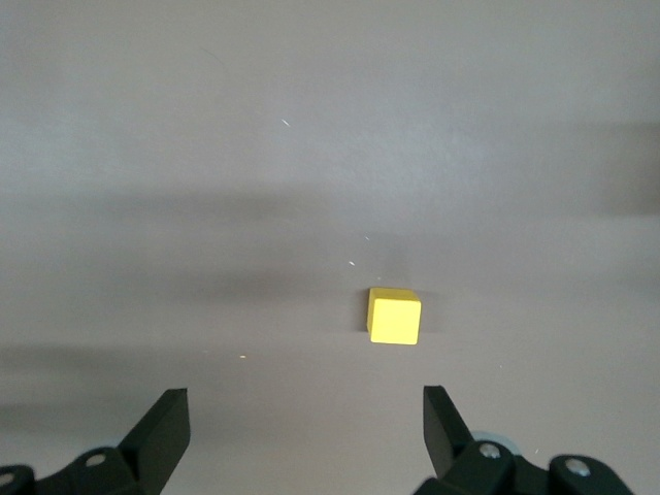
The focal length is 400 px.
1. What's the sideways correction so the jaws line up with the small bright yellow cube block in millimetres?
Right: 79 mm
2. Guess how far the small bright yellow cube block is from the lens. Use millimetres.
416 mm
